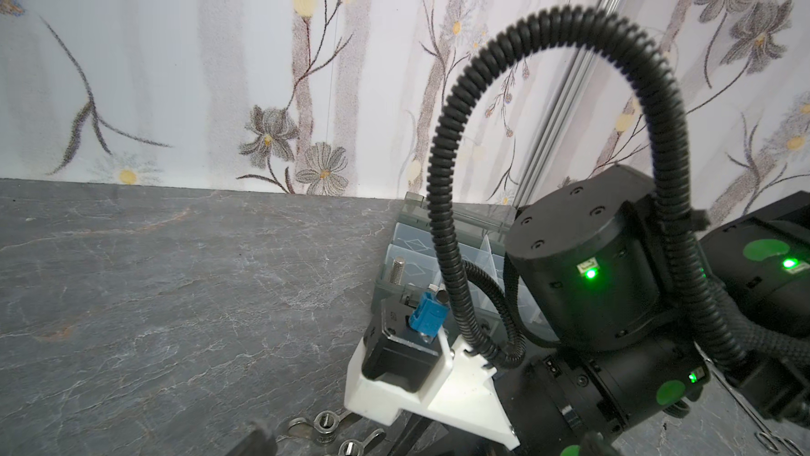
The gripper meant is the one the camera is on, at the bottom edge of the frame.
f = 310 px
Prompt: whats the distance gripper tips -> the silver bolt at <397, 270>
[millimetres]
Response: 279

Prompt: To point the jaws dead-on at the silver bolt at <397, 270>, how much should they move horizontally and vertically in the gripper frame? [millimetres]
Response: left: 30 / down: 79

